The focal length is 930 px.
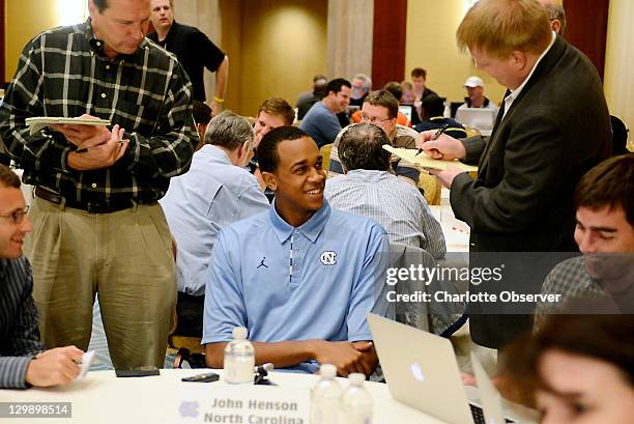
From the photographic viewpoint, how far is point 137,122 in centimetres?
318

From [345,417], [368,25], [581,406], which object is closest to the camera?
[581,406]

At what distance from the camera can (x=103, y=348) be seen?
520 cm

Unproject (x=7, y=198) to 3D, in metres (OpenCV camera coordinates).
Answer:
(-0.84, -0.04, 2.53)

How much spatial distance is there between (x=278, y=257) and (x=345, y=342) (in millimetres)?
352

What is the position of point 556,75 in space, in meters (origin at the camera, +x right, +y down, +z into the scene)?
(0.70, -0.40, 2.71)

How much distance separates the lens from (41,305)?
3.11m

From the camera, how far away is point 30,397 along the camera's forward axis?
219 centimetres

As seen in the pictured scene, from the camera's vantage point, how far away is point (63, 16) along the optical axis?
15617mm

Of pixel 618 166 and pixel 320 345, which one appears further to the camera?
pixel 320 345

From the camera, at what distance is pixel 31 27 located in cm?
1558

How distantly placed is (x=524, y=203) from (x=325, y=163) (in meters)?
5.06

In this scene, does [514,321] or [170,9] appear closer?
[514,321]

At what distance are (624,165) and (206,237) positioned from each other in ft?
7.72

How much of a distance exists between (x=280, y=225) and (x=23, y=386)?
1058 mm

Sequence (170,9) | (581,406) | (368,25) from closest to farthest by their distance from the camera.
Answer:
(581,406) < (170,9) < (368,25)

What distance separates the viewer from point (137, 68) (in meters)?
3.16

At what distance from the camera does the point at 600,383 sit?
35.1 inches

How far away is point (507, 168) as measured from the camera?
109 inches

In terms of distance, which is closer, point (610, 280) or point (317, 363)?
point (610, 280)

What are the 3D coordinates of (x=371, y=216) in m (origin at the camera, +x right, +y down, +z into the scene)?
(0.24, 0.02, 4.04)

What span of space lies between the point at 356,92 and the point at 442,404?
11085 mm

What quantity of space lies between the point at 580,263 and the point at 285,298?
3.09 ft
